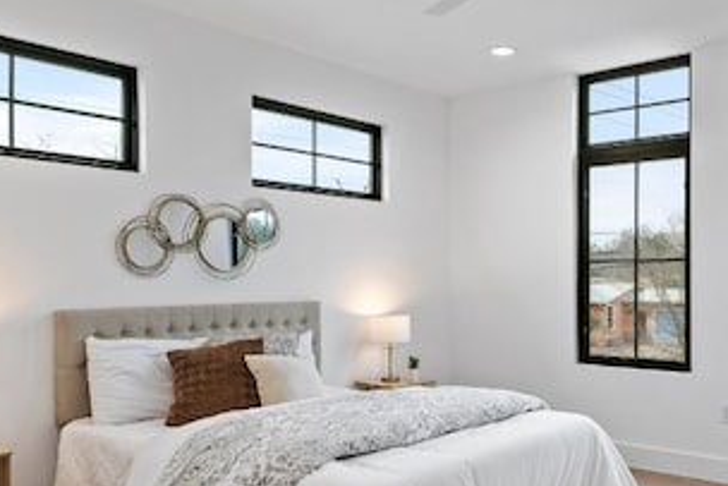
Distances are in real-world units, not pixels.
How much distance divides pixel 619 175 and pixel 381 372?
7.19 feet

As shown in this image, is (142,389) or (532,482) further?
(142,389)

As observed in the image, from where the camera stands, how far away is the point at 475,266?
5.72m

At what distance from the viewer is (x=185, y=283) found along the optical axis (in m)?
4.32

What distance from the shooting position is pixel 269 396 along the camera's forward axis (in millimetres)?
3723

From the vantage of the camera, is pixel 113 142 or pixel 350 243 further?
pixel 350 243

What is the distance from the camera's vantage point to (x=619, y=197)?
496 cm

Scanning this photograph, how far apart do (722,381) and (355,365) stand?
2438mm

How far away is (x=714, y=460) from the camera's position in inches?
168

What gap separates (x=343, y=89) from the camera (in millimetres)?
5219

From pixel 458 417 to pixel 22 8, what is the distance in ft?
9.15

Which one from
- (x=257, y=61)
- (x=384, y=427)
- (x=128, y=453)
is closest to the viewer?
(x=384, y=427)

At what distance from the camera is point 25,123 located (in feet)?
12.8

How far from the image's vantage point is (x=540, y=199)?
17.4 feet

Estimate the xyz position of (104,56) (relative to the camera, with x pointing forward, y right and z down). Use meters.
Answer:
(4.11, -1.29, -0.94)

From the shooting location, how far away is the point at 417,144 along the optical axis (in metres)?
5.72

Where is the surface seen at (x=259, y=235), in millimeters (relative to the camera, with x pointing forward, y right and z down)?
(4654, -605, -31)

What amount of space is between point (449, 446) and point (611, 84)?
3.27 metres

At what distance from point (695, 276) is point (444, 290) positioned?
6.67ft

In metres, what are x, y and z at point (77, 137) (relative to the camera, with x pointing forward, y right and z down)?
(4.08, -1.42, -0.52)

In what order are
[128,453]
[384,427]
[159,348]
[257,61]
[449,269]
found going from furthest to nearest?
[449,269]
[257,61]
[159,348]
[128,453]
[384,427]

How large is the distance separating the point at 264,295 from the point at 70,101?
1469 millimetres

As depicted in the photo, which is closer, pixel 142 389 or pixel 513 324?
pixel 142 389
